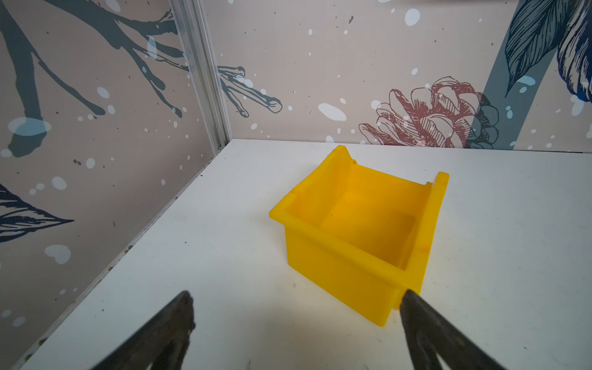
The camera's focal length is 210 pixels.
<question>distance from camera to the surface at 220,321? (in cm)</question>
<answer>18.7</answer>
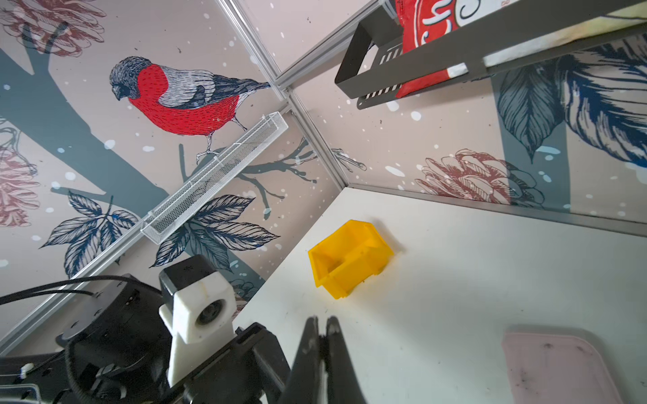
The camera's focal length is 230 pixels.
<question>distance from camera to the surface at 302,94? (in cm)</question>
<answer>73.9</answer>
